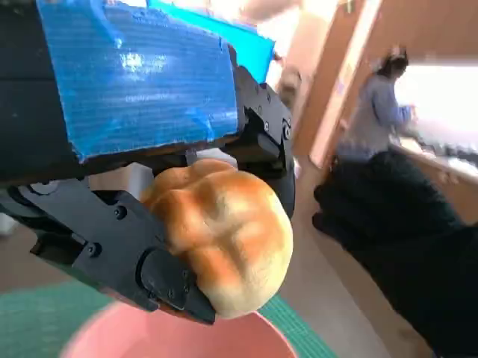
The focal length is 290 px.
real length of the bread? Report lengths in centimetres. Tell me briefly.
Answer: Measured along its longest side, the bread is about 6.5 centimeters.
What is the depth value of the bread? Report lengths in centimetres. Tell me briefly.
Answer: Looking through the camera, the bread is about 10.7 centimeters away.
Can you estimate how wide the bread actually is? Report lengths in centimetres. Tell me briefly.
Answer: The bread is approximately 4.4 centimeters in width.
